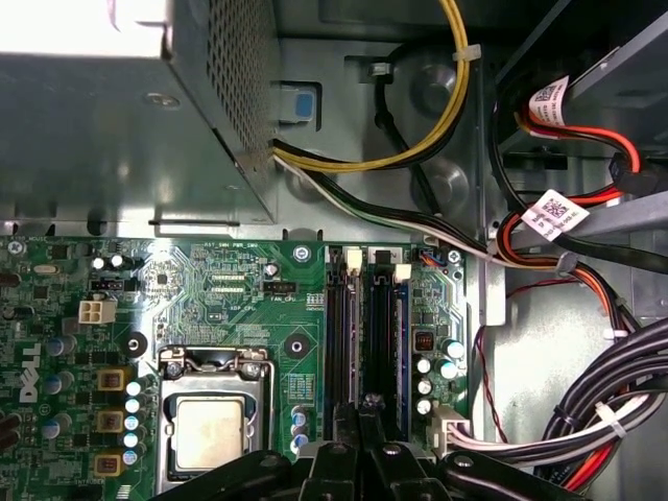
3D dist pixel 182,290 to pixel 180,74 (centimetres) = 14.6
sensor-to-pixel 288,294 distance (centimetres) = 19.3
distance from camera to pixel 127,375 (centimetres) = 18.4
